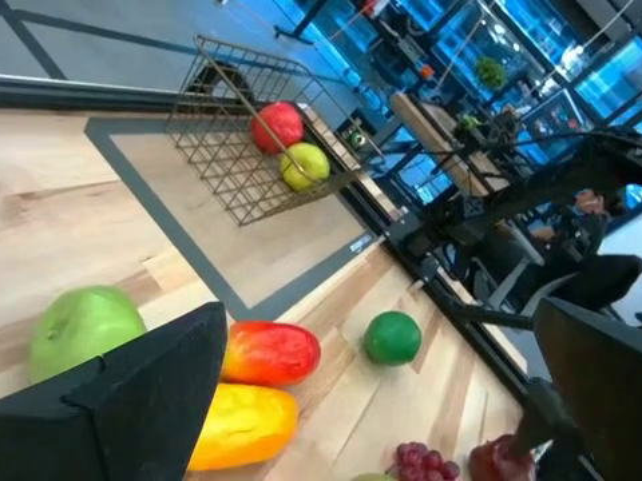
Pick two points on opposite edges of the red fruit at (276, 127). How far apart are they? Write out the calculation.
Physical span ≈ 8.2 cm
Endpoints: (253, 140), (298, 115)
Apparent span = √((298 − 253)² + (140 − 115)²) = 51 px
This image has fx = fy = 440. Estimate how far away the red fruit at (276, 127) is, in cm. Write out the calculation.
Distance from the camera = focal length × physical span / apparent span = 440 × 8.2 / 51 = 70.7 cm
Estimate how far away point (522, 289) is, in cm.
250.2
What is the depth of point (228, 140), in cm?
64.9
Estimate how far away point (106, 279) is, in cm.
36.5
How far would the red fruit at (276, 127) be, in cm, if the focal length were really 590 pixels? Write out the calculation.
Distance from the camera = focal length × physical span / apparent span = 590 × 8.2 / 51 = 94.9 cm
